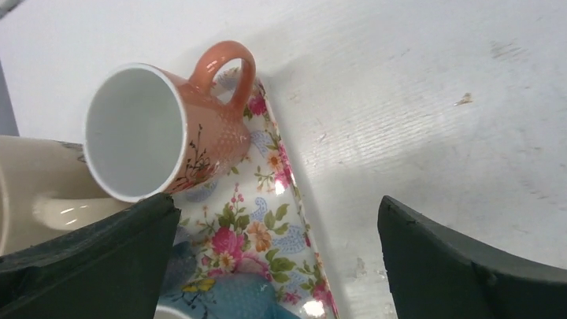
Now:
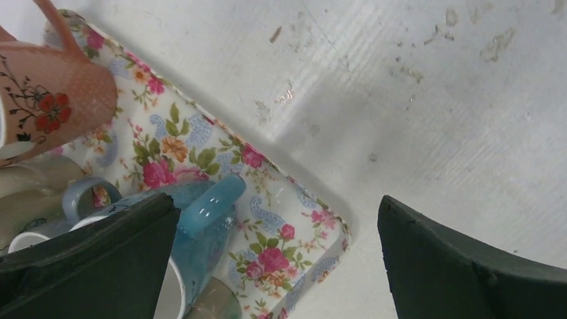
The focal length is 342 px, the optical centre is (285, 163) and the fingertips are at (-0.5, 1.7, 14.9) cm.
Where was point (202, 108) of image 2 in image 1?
[309, 226]
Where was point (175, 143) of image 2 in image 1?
[263, 233]
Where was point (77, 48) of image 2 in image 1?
[242, 109]
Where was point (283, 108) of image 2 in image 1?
[378, 281]
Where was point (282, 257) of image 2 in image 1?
out of view
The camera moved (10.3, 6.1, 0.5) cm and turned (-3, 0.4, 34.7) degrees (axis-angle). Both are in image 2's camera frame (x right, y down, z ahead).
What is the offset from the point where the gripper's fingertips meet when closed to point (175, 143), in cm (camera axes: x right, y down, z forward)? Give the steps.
Match in image 1: (263, 233)
Lens distortion: small
With the camera's turn undone = (263, 233) rotated by (3, -0.4, -34.7) degrees = (299, 216)
Disparity in x = 299 - 175 = 124 px
Pixels from centre = 299 - 285 = 14 px
Depth = (focal length * move right - pixels from centre * move ahead) / disparity = (342 * 10.3 - 14 * 0.5) / 124 = (3522.6 - 7) / 124 = 3515.6 / 124 = 28.4 cm
Right of the camera = (x - centre x) * depth / focal length = (175 - 285) * 28.4 / 342 = -9.1 cm
Down from the camera = (y - centre y) * depth / focal length = (143 - 163) * 28.4 / 342 = -1.7 cm
From the fingertips = (right, down, depth) - fingertips = (-9.1, -1.7, 28.4) - (-0.5, 1.7, 14.9) = (-8.6, -3.4, 13.5) cm
Between the fingers? no
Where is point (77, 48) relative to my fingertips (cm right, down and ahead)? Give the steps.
Match in image 1: (242, 109)
Lens distortion: small
With the camera's turn undone = (242, 109) rotated by (3, -0.4, -34.7) degrees = (211, 127)
Disparity in x = 211 - 77 = 134 px
Pixels from centre = 211 - 285 = -74 px
Depth = (focal length * move right - pixels from centre * move ahead) / disparity = (342 * 10.3 - (-74) * 0.5) / 134 = (3522.6 - (-37)) / 134 = 3559.6 / 134 = 26.6 cm
Right of the camera: about -16.4 cm
Down from the camera: about -9.1 cm
From the fingertips = (right, down, depth) - fingertips = (-16.4, -9.1, 26.6) - (-0.5, 1.7, 14.9) = (-15.9, -10.8, 11.7) cm
Between the fingers? no
